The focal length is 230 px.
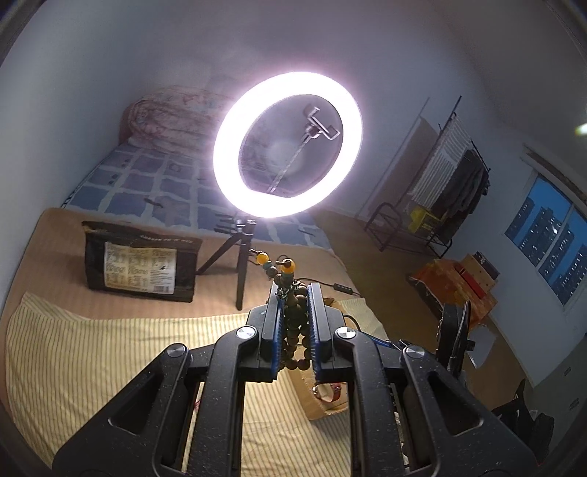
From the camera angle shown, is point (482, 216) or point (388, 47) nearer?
point (388, 47)

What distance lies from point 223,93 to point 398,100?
58.96 inches

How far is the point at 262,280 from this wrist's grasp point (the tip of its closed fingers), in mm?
460

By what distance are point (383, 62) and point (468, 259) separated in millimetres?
1844

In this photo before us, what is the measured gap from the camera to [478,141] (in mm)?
2190

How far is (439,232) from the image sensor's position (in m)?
2.287

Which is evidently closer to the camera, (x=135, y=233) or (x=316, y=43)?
(x=135, y=233)

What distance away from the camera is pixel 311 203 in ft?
1.430

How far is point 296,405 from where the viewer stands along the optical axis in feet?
1.071

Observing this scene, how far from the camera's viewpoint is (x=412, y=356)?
6.1cm

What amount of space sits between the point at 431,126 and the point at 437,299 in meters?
1.762

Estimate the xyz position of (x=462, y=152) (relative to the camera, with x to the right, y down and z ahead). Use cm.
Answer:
(170.9, -80.3, 172.5)

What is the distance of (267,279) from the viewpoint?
0.583 metres

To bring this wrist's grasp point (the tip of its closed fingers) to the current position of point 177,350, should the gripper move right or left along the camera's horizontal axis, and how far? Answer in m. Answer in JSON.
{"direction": "left", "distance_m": 0.041}

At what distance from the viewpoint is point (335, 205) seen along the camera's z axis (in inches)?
86.17

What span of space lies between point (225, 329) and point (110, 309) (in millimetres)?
237

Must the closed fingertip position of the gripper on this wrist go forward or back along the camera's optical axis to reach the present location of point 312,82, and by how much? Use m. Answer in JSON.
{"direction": "forward", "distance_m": 0.126}

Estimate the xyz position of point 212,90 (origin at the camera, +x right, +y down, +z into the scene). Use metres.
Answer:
(-0.536, -0.927, 1.209)

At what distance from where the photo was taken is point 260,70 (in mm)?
1219

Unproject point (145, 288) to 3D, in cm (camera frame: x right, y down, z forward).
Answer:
(-28.3, 10.8, 35.3)

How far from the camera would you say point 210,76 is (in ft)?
3.726

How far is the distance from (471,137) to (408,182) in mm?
1301

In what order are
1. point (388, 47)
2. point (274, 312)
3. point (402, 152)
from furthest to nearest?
point (402, 152) → point (388, 47) → point (274, 312)

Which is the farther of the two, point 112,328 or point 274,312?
point 112,328

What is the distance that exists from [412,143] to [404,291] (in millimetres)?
1490

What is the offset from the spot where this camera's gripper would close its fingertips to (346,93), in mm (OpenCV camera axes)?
(78, -242, 156)

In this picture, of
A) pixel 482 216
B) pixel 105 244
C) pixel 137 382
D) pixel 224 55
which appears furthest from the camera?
pixel 482 216
